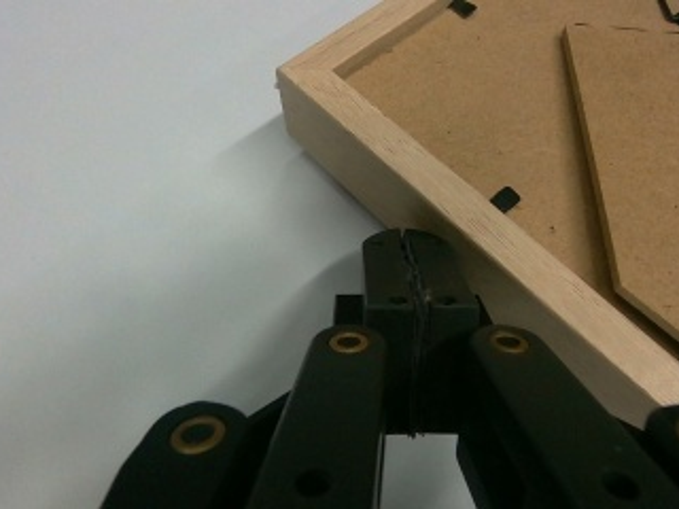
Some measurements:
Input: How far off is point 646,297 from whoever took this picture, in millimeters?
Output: approx. 81 mm
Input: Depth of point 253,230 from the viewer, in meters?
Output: approx. 0.122 m
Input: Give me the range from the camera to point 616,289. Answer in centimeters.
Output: approx. 8.3 cm
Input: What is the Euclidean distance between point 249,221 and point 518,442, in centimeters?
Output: approx. 8.8 cm
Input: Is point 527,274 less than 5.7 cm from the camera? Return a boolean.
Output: false
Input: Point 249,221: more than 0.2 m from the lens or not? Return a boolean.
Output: false
